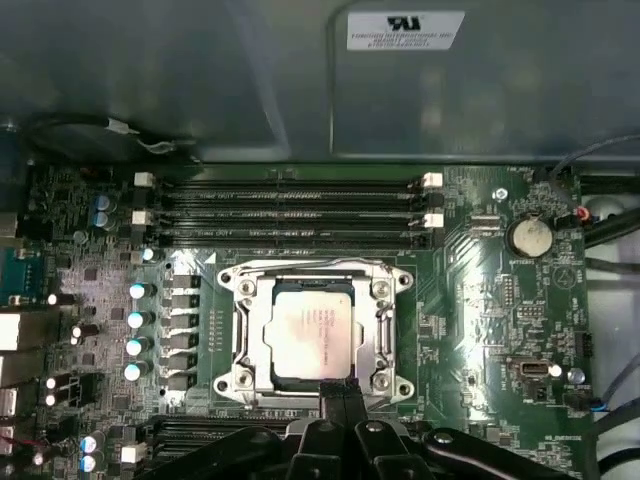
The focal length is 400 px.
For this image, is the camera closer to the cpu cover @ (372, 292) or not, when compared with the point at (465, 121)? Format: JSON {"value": false}
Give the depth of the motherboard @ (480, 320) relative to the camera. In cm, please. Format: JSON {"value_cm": 20.6}
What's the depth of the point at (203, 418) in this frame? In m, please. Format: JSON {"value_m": 0.202}
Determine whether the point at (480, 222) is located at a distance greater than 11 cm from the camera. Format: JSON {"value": true}
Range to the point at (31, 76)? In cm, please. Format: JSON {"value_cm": 13.7}
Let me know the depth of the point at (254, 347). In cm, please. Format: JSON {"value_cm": 20.1}
